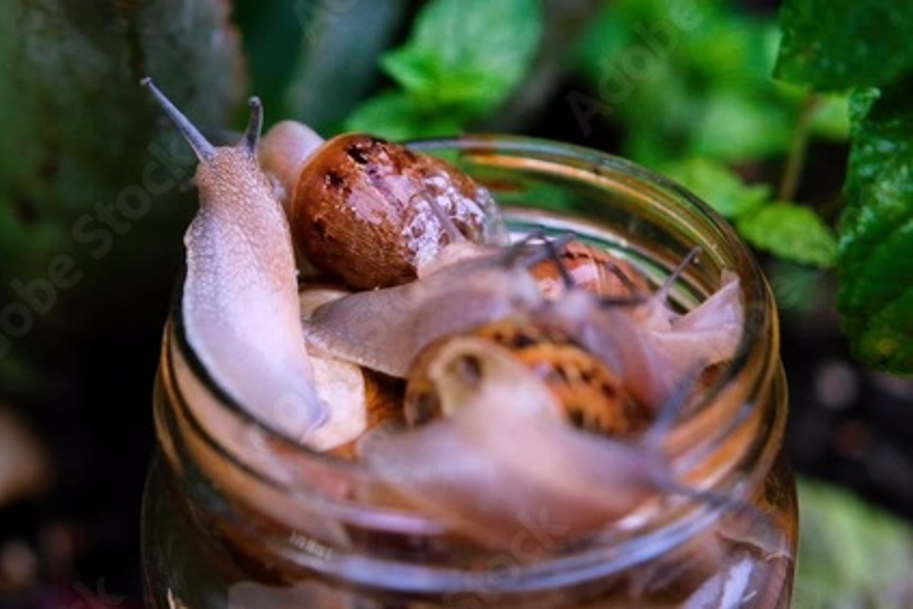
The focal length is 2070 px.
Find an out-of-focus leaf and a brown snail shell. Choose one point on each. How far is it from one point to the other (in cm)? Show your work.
Out-of-focus leaf: pixel (719, 186), depth ≈ 37.9 cm
Brown snail shell: pixel (553, 368), depth ≈ 23.5 cm
Gap in the image plane ≈ 5.2 cm
Depth gap = 37.9 − 23.5 = 14.4 cm
Distance = √(gap in the image plane² + depth gap²) = √(5.2² + 14.4²) = 15.3 cm
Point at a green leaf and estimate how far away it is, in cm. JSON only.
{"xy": [400, 119], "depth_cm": 38.2}
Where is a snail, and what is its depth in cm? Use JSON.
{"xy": [247, 281], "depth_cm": 27.1}
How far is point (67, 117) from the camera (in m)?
0.352
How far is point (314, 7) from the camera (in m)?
0.368
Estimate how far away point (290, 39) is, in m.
0.378
